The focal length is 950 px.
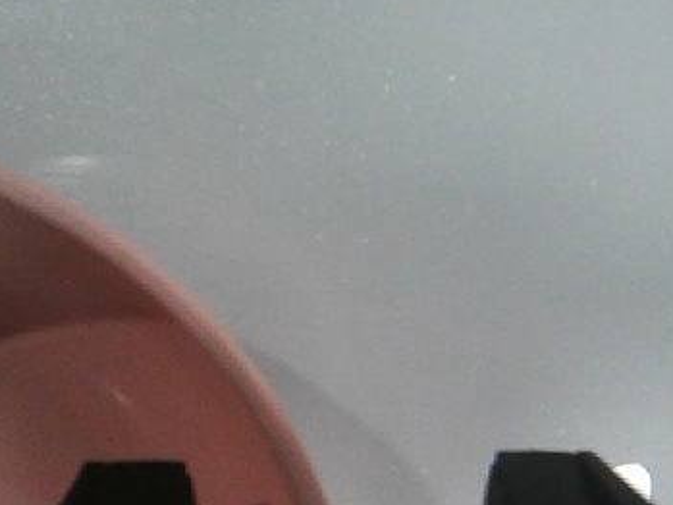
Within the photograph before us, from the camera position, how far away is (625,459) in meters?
0.163

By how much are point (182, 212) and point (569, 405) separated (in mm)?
74

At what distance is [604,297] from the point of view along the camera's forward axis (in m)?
0.161

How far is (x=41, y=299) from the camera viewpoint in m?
0.142

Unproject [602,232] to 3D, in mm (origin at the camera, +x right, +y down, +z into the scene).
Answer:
(45, -3, 161)

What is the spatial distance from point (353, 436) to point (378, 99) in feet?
0.190

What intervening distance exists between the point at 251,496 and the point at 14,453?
0.124ft

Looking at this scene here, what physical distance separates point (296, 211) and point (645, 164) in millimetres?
59

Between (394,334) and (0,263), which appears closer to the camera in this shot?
(0,263)

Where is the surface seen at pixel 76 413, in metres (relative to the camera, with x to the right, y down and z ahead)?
(-0.040, 0.025, 0.146)

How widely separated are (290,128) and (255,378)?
0.141ft

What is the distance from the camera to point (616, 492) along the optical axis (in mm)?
96

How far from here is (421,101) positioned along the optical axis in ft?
0.526

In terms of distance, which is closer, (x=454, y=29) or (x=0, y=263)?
(x=0, y=263)

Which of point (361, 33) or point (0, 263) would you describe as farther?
point (361, 33)

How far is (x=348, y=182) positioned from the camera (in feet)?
0.529

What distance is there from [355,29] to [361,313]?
0.048 metres

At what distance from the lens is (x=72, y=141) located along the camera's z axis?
0.531 feet

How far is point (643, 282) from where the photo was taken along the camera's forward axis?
0.161m

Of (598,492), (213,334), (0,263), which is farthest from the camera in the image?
(213,334)

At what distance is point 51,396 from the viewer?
146 millimetres

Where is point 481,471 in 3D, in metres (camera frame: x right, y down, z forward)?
(0.025, 0.038, 0.163)

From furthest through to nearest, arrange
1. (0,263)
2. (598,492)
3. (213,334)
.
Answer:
(213,334)
(0,263)
(598,492)
